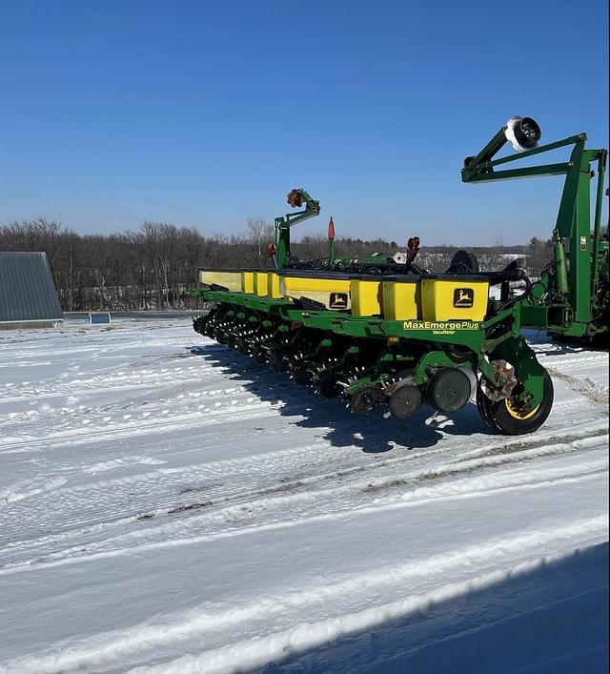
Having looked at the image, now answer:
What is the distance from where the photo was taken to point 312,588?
3074 mm

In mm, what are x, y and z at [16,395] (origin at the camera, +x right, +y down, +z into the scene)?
(-3937, 794, 8117)

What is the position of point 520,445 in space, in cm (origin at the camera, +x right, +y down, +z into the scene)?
(194, 98, 534)

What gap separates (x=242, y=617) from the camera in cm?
289

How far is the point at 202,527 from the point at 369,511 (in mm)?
1125

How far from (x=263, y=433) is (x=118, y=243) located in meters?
48.8

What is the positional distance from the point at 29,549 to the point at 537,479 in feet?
11.7

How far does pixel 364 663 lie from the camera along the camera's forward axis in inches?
98.9

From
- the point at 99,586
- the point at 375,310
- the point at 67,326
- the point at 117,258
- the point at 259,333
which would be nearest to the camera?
the point at 99,586

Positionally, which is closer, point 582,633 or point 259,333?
point 582,633

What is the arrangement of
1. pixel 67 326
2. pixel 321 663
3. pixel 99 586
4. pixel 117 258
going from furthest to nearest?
pixel 117 258
pixel 67 326
pixel 99 586
pixel 321 663

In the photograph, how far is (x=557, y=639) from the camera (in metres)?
2.04

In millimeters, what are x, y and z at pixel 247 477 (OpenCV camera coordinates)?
(-475, 1154, 4895)

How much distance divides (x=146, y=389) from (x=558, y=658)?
7.04 m

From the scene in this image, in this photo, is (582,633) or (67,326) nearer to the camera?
(582,633)

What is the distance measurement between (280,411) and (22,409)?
321cm

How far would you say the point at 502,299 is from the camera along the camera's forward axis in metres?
5.64

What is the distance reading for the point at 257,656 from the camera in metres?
2.63

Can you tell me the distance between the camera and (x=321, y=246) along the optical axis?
3105 cm

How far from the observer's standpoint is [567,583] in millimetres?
2121

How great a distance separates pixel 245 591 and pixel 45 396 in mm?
5915

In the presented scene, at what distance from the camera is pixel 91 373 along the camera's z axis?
31.2 feet

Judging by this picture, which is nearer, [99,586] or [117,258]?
[99,586]
